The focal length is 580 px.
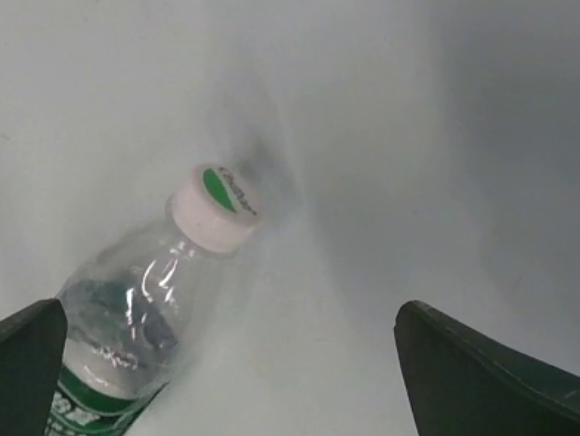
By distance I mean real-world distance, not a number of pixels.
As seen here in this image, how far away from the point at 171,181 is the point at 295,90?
0.252 ft

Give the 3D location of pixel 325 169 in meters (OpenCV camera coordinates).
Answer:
(0.013, -0.018, 0.220)

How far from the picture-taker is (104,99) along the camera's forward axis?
284 mm

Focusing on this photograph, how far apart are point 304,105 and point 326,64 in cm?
1.7

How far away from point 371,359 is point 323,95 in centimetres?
10.0

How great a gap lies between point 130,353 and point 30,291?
149mm

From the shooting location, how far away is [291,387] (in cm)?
24.1

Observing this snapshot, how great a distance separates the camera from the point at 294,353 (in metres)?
0.24

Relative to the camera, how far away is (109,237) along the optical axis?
0.966ft

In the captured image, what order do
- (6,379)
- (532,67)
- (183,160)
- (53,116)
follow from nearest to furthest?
(6,379) → (532,67) → (183,160) → (53,116)

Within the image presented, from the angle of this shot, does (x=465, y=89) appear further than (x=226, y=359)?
No

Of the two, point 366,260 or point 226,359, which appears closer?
point 366,260

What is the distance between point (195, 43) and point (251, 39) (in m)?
0.03

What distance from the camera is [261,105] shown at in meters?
0.23

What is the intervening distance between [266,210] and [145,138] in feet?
0.25

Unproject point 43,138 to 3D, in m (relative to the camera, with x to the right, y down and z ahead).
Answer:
(-0.140, -0.045, 0.317)

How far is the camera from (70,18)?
29.1cm

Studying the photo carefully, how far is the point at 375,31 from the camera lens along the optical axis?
0.20 metres

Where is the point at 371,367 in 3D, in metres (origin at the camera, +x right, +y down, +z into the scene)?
(0.030, 0.056, 0.219)

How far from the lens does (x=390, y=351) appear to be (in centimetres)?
21.4

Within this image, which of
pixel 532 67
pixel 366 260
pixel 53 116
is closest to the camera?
pixel 532 67

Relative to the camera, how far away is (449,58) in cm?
19.0
